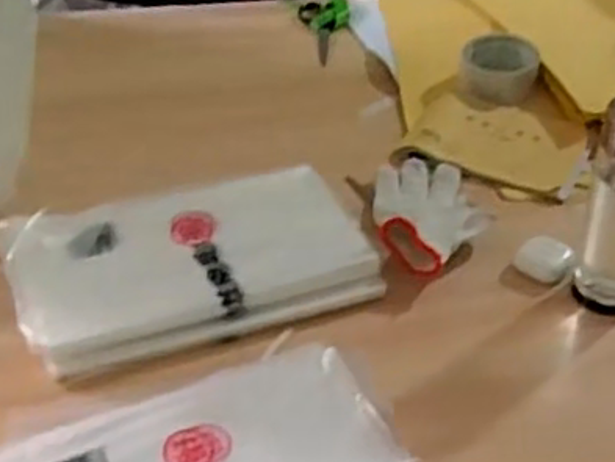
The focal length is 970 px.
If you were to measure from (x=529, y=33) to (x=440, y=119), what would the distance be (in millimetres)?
255

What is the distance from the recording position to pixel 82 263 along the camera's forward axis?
2.773ft

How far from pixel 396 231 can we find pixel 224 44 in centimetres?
49.3

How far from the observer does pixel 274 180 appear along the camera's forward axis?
936mm

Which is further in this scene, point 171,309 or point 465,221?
point 465,221

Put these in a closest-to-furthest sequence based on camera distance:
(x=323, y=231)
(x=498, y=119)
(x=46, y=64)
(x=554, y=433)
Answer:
(x=554, y=433), (x=323, y=231), (x=498, y=119), (x=46, y=64)

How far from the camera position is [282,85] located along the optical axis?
1.181m

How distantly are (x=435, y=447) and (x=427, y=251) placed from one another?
0.182 m

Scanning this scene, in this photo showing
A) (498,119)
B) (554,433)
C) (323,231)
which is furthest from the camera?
(498,119)

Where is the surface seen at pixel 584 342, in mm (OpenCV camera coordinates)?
(242, 97, 824)

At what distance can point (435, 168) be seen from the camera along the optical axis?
1.003 meters

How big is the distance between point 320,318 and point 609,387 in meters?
0.249

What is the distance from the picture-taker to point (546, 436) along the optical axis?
2.415 ft

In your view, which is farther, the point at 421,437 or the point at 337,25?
the point at 337,25

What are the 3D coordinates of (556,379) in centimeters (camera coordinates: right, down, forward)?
(20.6, 12.3, 78.1)

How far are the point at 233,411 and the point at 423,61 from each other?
22.80 inches

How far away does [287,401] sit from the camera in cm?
74.8

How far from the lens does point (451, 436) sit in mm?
742

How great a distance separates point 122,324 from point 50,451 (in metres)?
0.119

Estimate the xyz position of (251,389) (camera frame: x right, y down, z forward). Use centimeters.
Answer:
(-4.4, 12.4, 76.2)

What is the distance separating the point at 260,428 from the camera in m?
0.729

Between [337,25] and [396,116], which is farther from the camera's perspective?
[337,25]

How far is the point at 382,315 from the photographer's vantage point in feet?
2.706
